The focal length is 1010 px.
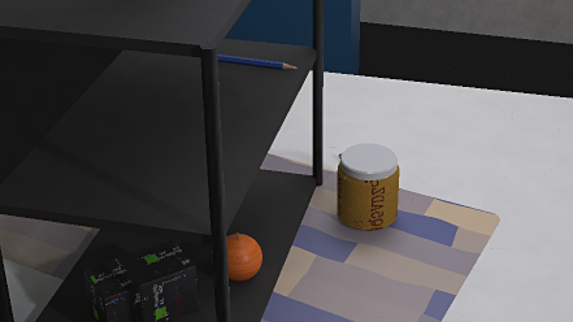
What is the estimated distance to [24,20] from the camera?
3.322 ft

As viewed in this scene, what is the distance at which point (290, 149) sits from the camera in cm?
167.2

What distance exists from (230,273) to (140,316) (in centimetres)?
13.6

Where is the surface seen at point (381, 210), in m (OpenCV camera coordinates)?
(0.135, 0.071, 1.455)

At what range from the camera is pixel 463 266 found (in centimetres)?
140.3

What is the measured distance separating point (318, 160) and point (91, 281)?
446mm

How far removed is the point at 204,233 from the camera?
1.08 metres

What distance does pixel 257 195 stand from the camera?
5.034ft

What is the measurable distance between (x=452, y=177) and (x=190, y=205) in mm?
602

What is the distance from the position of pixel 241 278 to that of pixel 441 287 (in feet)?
0.88

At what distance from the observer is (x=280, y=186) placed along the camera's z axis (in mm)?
1555

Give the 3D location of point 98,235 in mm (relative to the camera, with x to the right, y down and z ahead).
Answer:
(-270, 107, 1451)

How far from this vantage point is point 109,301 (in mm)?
1223

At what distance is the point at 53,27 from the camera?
99.5cm

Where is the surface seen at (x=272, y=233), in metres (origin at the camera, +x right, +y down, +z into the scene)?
(-0.020, 0.103, 1.452)

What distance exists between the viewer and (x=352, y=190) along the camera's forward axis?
1.44 meters
